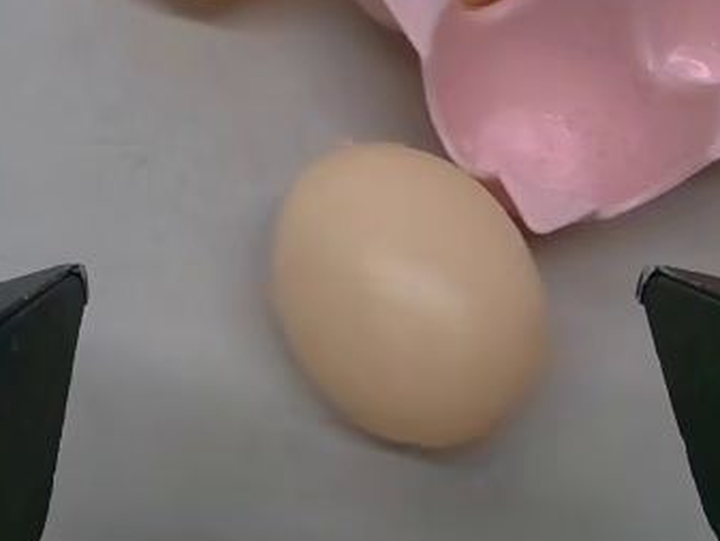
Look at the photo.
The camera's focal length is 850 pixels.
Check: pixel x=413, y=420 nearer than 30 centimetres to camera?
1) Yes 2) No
1) Yes
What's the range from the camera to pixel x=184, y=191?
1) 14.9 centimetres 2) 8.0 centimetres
1) 14.9 centimetres
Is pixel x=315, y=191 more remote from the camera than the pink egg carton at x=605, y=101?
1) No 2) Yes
1) No
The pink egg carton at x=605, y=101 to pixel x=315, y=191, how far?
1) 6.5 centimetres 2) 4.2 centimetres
1) 6.5 centimetres
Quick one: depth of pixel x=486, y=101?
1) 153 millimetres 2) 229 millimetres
1) 153 millimetres
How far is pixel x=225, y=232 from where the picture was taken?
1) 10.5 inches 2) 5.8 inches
2) 5.8 inches
